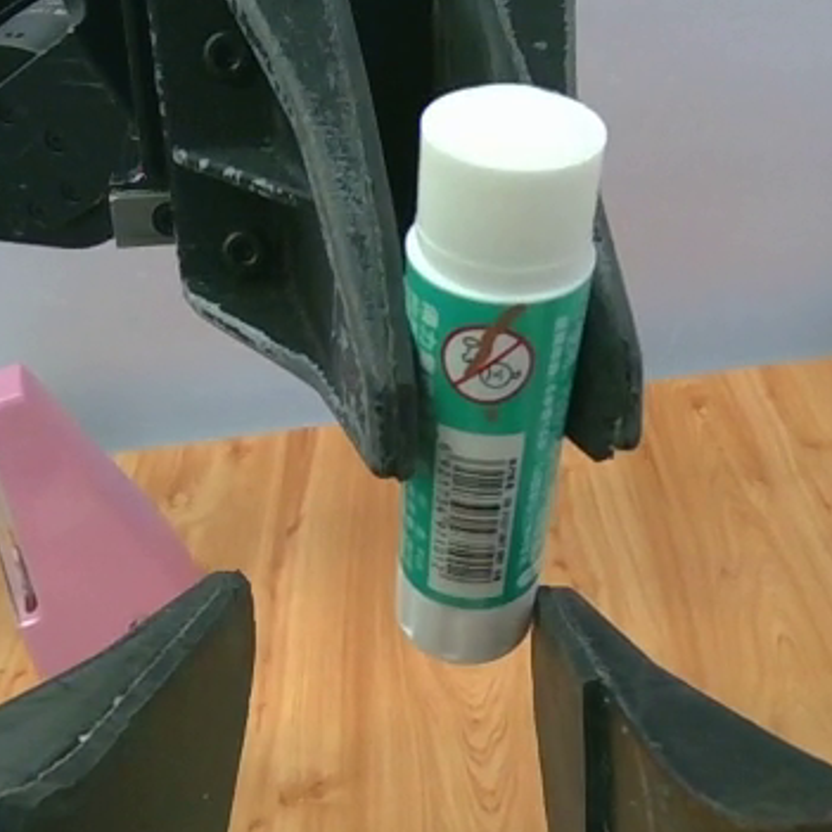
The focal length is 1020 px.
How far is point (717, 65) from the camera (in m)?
0.672
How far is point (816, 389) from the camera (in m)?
0.734
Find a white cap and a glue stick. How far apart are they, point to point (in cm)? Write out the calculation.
White cap: pixel (513, 141), depth ≈ 9.0 cm
Glue stick: pixel (501, 240), depth ≈ 9.1 cm
Difference across the image ≈ 0.9 cm
Depth difference = 9.1 - 9.0 = 0.1 cm
Distance = sqrt(difference across the image^2 + depth difference^2) = sqrt(0.9^2 + 0.1^2) = 0.9 cm
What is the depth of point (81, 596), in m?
0.592
